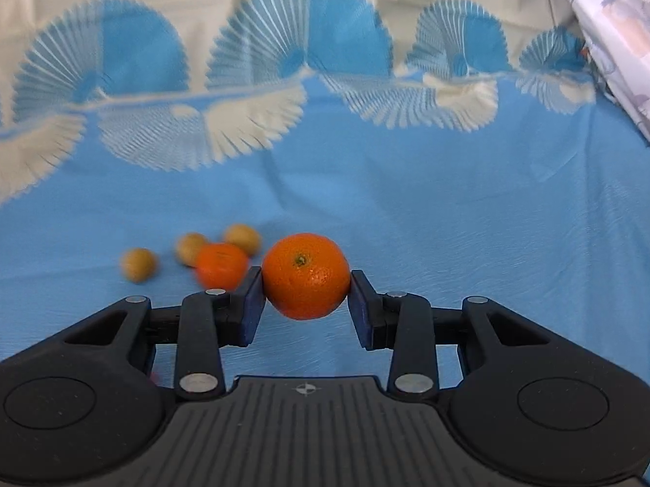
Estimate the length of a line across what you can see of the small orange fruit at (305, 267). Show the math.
Real size ≈ 3.2 cm
Edge pixels: (302, 233), (310, 318)
Apparent size = √((310 − 302)² + (318 − 233)²) = 85 px
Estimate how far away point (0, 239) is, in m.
0.27
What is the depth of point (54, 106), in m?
0.40
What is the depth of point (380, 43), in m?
0.48
